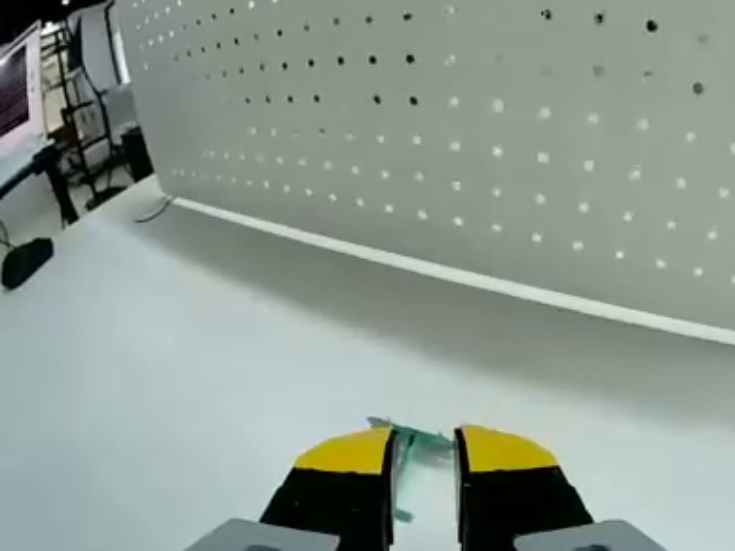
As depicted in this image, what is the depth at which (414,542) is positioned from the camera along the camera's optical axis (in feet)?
0.477

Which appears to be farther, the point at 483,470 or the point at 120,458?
the point at 120,458

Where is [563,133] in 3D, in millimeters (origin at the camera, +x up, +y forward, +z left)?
(72, 179, -99)

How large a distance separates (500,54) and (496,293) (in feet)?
0.509

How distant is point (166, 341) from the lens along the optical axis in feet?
0.895

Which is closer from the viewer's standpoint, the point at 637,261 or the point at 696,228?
the point at 696,228

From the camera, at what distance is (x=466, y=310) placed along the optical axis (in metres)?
0.255

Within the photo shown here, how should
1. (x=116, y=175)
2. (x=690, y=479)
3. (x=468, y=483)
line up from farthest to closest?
(x=116, y=175), (x=690, y=479), (x=468, y=483)

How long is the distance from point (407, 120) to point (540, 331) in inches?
6.01

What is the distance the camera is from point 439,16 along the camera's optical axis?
0.177m

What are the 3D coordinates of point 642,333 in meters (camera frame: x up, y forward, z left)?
(-0.040, 0.206, -0.169)

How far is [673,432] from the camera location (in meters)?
0.151

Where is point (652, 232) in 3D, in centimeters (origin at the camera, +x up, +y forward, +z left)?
(2.1, 17.9, -15.4)

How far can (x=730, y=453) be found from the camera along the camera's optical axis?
0.127m

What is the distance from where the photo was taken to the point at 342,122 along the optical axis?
25.5 centimetres

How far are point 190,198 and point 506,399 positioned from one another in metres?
0.408

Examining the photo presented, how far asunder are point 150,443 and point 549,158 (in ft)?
0.922

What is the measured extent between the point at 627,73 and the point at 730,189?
8.2 cm

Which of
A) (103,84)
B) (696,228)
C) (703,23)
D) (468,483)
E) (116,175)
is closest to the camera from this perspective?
(468,483)

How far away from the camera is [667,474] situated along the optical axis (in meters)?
0.135

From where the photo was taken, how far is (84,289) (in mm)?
349

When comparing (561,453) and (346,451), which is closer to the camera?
(346,451)

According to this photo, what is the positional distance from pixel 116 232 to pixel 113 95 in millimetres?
4988
